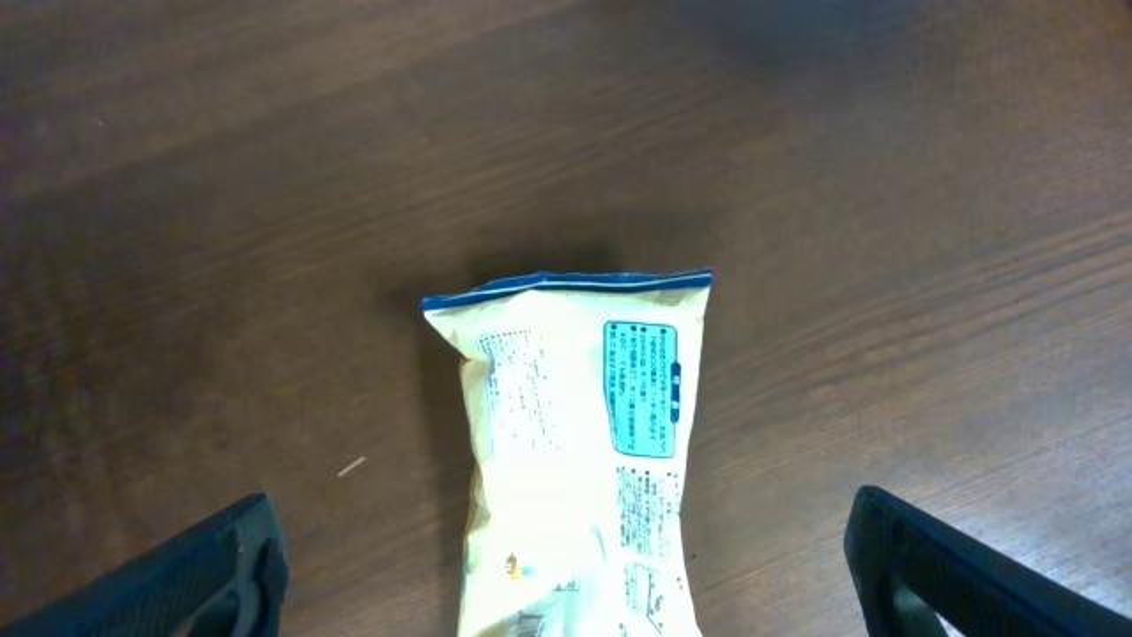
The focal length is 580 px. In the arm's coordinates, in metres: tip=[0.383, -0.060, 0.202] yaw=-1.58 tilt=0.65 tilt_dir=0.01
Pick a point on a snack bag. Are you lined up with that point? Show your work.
Snack bag: pixel (575, 344)
Spot straight below the gripper: (571, 467)
Offset right in the image ~ 0.001 m
Offset up in the image ~ 0.055 m
Image right, in the arm's axes = (cos(yaw), sin(yaw)) = (cos(-1.58), sin(-1.58)) = (-0.009, -1.000)
Image up, in the arm's axes = (-sin(yaw), cos(yaw)) = (1.000, -0.009)
Move = offset right * image right + offset up * image up = 0.001 * (-0.009, -1.000) + 0.055 * (1.000, -0.009) = (0.055, -0.001) m
Goal = tip + move = (0.383, -0.060) + (0.055, -0.001) = (0.438, -0.061) m
Length of the move = sqrt(0.055**2 + (-0.001)**2) = 0.055 m
Lined up (within 0.02 m)? 0.055 >= 0.02, so no
